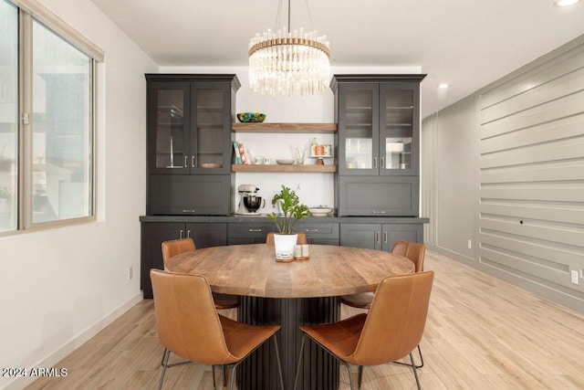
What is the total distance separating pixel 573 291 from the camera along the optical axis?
355 cm

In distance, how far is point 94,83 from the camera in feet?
9.79

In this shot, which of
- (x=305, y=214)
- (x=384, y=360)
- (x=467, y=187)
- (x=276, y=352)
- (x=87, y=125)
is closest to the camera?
(x=384, y=360)

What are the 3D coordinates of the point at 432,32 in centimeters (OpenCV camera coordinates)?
(132, -153, 339)

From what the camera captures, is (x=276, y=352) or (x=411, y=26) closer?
(x=276, y=352)

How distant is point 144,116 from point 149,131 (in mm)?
171

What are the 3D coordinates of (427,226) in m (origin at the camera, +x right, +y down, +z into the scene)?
(2.72, 0.62, 7.22)

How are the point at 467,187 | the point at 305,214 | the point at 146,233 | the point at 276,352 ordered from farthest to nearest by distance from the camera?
the point at 467,187, the point at 146,233, the point at 305,214, the point at 276,352

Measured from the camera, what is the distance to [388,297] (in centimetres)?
142

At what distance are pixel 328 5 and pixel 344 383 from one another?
9.12 feet

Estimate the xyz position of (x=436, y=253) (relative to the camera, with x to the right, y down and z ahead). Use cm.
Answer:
(267, 108, 666)

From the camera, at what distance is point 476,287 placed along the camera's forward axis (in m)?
4.39

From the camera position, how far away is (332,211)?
412 centimetres

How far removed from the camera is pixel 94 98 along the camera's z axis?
117 inches

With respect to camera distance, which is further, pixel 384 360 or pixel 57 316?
pixel 57 316

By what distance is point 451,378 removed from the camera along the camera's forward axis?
7.30 ft

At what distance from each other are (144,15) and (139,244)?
220cm

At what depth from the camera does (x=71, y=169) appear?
106 inches

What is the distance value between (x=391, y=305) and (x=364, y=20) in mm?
2651

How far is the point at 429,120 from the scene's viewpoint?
701 centimetres

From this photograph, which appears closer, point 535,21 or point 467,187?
point 535,21

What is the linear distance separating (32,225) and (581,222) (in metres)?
4.53

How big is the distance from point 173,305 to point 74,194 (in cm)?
179
